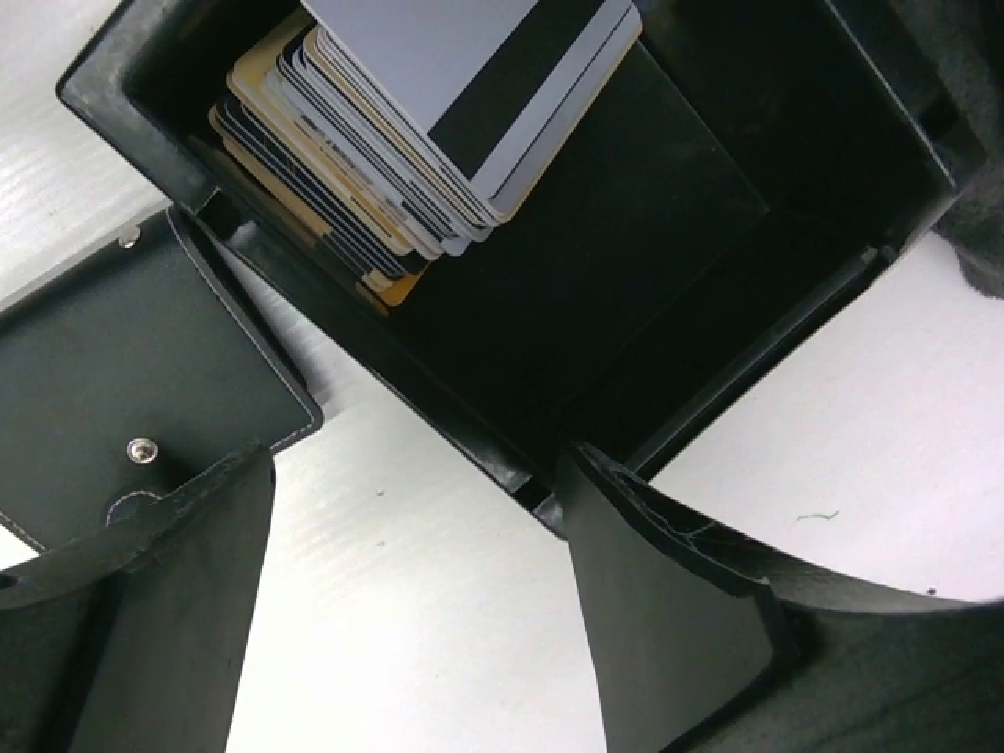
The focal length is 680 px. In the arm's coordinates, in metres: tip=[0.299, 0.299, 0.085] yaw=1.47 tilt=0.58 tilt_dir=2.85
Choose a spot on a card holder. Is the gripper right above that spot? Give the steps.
Card holder: pixel (123, 377)
Going straight down, the gripper lands at: (387, 355)
Gap right in the picture ≈ -0.079 m
Gap up in the picture ≈ 0.000 m
Picture right, in the arm's axes = (cos(yaw), sin(yaw)) = (cos(1.47), sin(1.47)) = (0.101, 0.995)
Picture up, in the arm's axes = (-sin(yaw), cos(yaw)) = (-0.995, 0.101)
Move = gap right · picture right + gap up · picture up = -0.079 · (0.101, 0.995) + 0.000 · (-0.995, 0.101) = (-0.008, -0.079) m
Target = tip + move = (0.299, 0.299) + (-0.008, -0.079) = (0.291, 0.220) m
Distance to move = √((-0.008)² + (-0.079)²) = 0.079 m
Lined up (within 0.02 m)? 0.079 ≥ 0.02, so no
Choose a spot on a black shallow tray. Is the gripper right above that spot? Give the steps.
Black shallow tray: pixel (769, 156)
Going straight down, the gripper lands at: (387, 355)
Gap right in the picture ≈ 0.108 m
Gap up in the picture ≈ 0.063 m
Picture right, in the arm's axes = (cos(yaw), sin(yaw)) = (cos(1.47), sin(1.47)) = (0.101, 0.995)
Picture up, in the arm's axes = (-sin(yaw), cos(yaw)) = (-0.995, 0.101)
Move = gap right · picture right + gap up · picture up = 0.108 · (0.101, 0.995) + 0.063 · (-0.995, 0.101) = (-0.052, 0.114) m
Target = tip + move = (0.299, 0.299) + (-0.052, 0.114) = (0.247, 0.413) m
Distance to move = √((-0.052)² + 0.114²) = 0.125 m
Lined up (within 0.02 m)? 0.125 ≥ 0.02, so no
